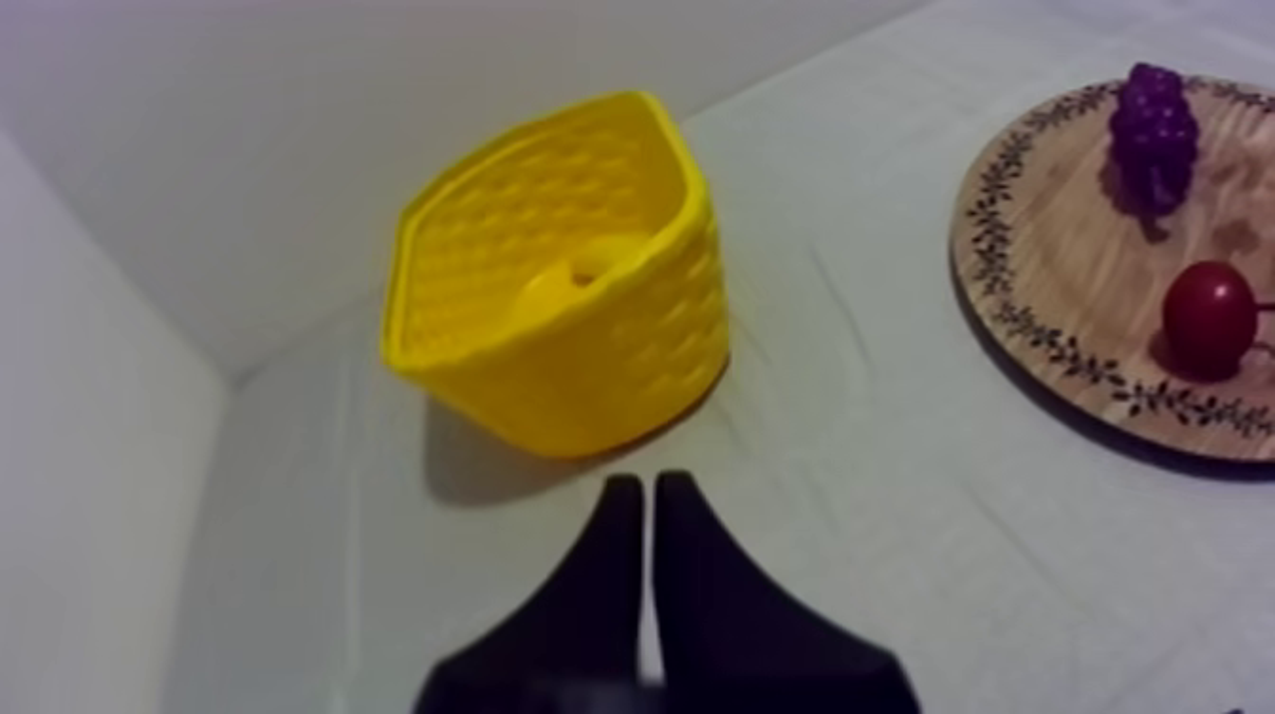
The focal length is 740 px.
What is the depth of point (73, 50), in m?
0.48
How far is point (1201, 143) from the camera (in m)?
0.36
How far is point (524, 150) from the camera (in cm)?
50.5
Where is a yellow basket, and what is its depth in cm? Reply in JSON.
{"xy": [570, 363], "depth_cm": 35.0}
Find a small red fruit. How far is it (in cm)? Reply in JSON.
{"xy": [1209, 312], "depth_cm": 25.2}
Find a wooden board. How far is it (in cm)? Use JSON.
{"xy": [1063, 285], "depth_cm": 34.4}
